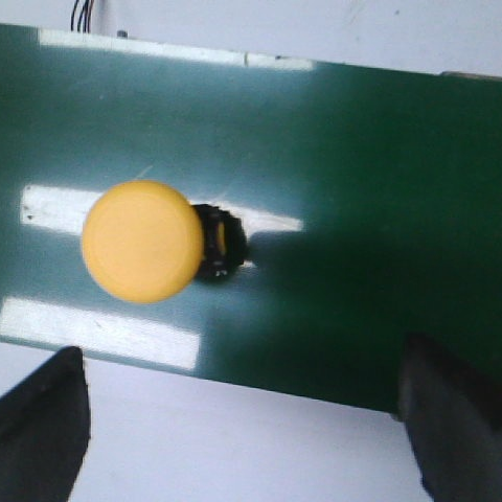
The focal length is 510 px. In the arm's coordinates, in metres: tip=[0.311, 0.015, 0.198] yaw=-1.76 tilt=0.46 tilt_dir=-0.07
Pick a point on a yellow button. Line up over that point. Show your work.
Yellow button: pixel (141, 242)
Where the gripper would land: (265, 336)
Offset right in the image: about -0.029 m
Offset up in the image: about 0.033 m
Image right, in the arm's axes = (cos(yaw), sin(yaw)) = (cos(-1.76), sin(-1.76)) = (-0.188, -0.982)
Image up, in the arm's axes = (-sin(yaw), cos(yaw)) = (0.982, -0.188)
Move = offset right * image right + offset up * image up = -0.029 * (-0.188, -0.982) + 0.033 * (0.982, -0.188) = (0.038, 0.022) m
Goal = tip + move = (0.311, 0.015) + (0.038, 0.022) = (0.349, 0.037) m
Length of the move = sqrt(0.038^2 + 0.022^2) = 0.044 m
Lined up before the move (within 0.02 m)? 0.044 >= 0.02, so no
